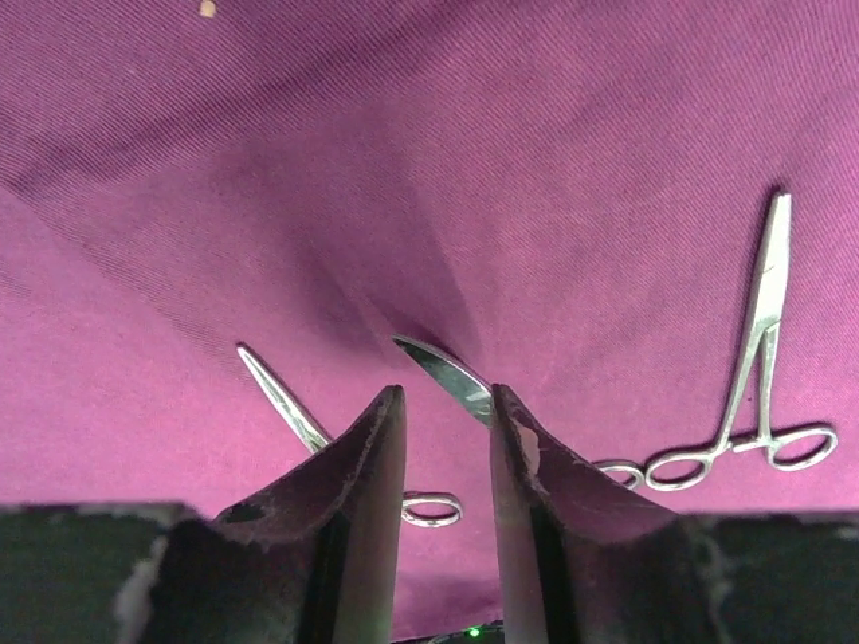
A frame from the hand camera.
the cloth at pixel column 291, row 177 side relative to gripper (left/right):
left
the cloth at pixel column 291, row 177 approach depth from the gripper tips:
1.0 centimetres
